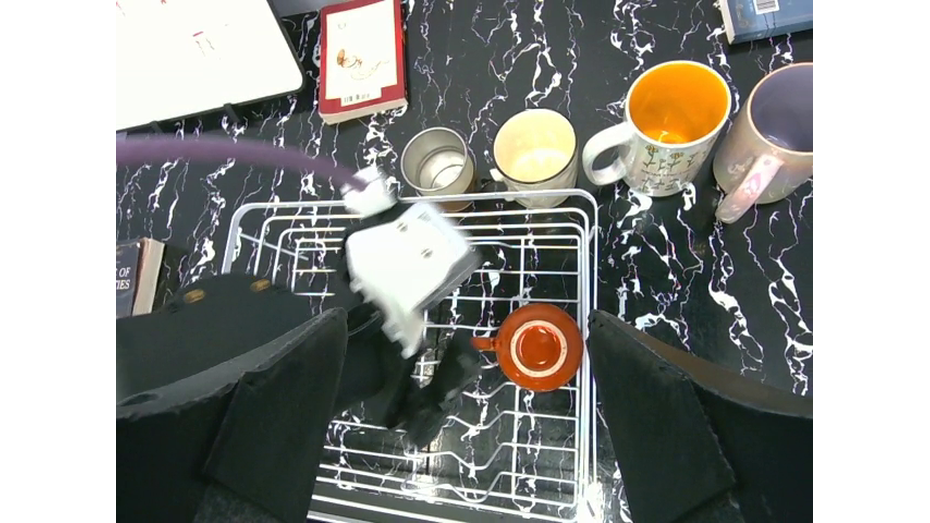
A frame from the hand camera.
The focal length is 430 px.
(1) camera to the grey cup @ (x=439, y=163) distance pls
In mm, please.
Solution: about 528 mm
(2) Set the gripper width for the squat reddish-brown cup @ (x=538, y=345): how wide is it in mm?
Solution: about 79 mm
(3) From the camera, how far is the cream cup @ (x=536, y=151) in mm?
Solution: about 516 mm
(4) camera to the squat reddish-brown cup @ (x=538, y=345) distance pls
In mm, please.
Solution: about 382 mm
